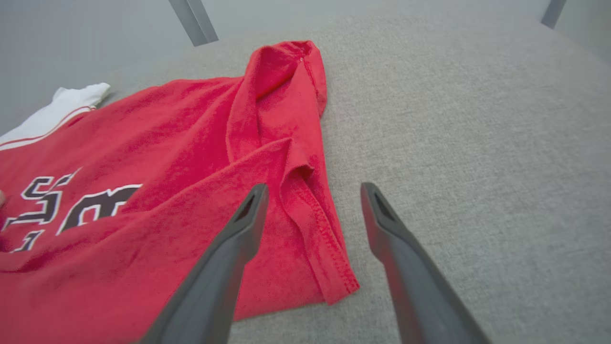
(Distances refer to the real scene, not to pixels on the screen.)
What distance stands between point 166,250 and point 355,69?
21.7 centimetres

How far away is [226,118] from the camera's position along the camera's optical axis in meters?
0.183

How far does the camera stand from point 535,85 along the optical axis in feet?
0.590

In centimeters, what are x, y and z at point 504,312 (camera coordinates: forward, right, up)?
(10.6, 9.4, -6.6)

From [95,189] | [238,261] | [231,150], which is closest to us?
[238,261]

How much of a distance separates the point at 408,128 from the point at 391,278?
0.128m

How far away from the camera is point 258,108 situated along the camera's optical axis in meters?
0.200

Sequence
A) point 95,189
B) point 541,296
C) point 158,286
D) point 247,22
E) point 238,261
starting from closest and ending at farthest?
point 238,261 → point 541,296 → point 158,286 → point 95,189 → point 247,22

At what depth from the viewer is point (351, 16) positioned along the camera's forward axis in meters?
0.320

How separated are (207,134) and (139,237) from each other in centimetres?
8.2

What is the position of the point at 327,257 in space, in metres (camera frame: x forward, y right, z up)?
(0.122, 0.011, -0.045)

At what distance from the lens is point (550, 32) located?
227 millimetres

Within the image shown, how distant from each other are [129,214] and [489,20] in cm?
39.5

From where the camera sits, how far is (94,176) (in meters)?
0.191

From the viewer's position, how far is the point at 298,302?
0.397 feet

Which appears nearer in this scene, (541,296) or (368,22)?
(541,296)

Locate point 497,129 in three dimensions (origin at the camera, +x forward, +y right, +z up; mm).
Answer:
(160, 133, 29)

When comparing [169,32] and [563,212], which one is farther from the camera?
[169,32]

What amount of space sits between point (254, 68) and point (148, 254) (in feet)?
0.506

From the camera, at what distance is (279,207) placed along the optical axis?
0.140 metres

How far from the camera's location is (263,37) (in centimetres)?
32.4

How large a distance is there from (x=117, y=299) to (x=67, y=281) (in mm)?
36

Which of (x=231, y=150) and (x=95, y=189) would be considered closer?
(x=231, y=150)
